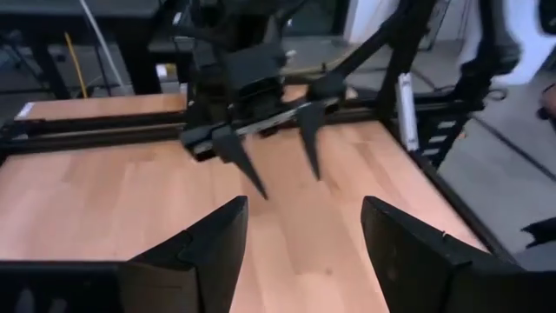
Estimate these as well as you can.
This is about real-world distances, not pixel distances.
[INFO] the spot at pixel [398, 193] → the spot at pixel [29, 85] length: 270 cm
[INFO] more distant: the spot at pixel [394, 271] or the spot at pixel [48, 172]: The spot at pixel [48, 172]
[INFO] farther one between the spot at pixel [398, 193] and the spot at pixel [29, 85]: The spot at pixel [29, 85]
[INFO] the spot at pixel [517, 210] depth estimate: 157 cm
